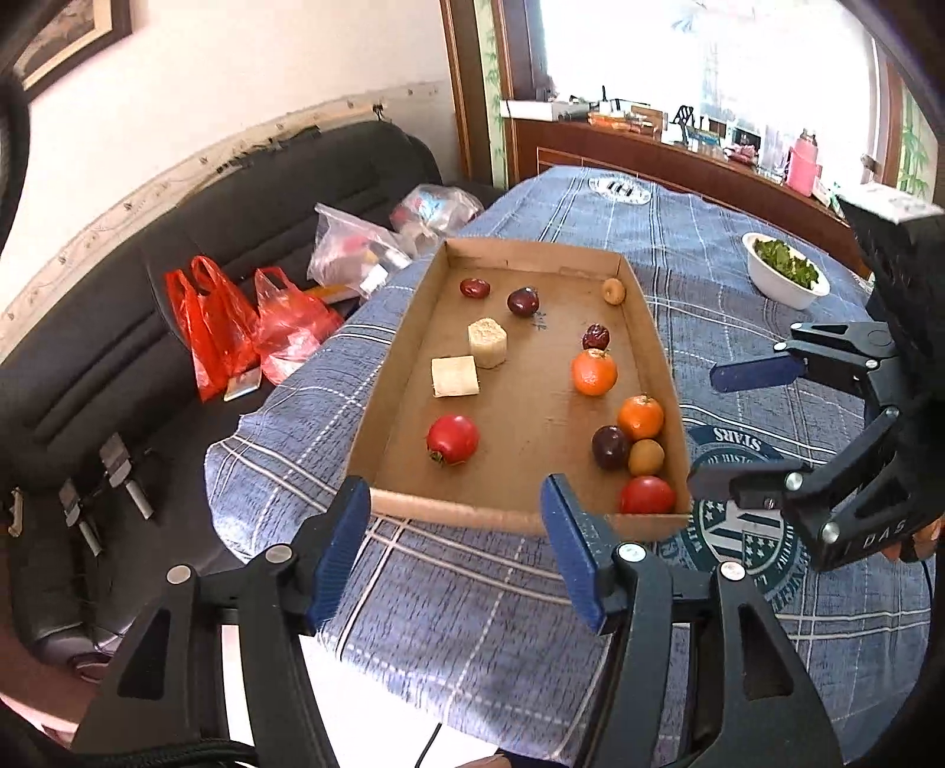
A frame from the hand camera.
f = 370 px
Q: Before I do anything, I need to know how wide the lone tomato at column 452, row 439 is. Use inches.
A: About 1.3 in
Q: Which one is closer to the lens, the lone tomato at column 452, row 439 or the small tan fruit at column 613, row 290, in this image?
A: The lone tomato
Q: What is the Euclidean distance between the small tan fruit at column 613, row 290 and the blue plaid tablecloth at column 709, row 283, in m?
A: About 0.147 m
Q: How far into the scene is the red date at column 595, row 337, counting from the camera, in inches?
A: About 11.3 in
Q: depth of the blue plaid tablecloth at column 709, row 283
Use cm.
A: About 34.2 cm
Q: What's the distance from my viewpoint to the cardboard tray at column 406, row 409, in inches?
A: About 10.7 in
